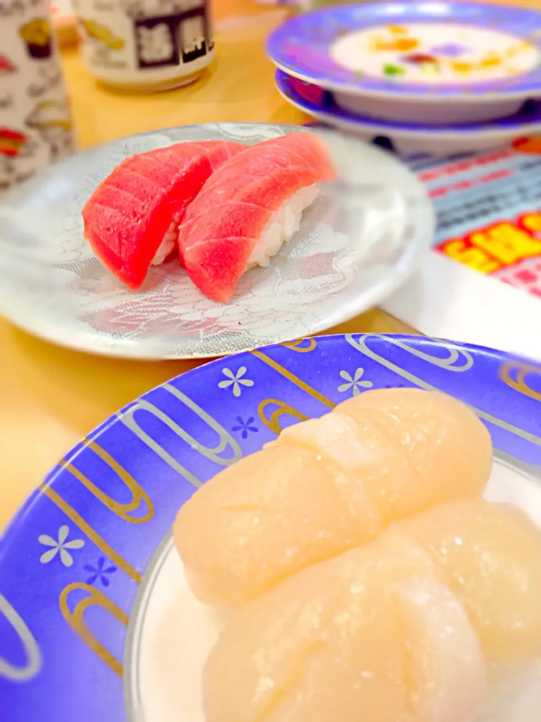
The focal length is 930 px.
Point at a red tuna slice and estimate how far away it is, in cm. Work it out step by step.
Location: (245, 206)
Edges: (189, 274), (309, 133)
Size in the image = √((309 - 189)² + (274 - 133)²) = 185 px
Actual size ≈ 5.5 cm
Depth = focal length × actual size / size in the image = 930 × 5.5 / 185 = 27.6 cm
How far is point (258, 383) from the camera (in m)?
0.23
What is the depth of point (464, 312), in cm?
26.4
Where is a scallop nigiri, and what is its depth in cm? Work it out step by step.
Location: (327, 489)
Edges: (182, 560), (477, 419)
Size in the image = √((477 - 182)² + (560 - 419)²) = 327 px
Actual size ≈ 6.7 cm
Depth = focal length × actual size / size in the image = 930 × 6.7 / 327 = 19.1 cm
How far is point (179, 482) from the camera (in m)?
0.22
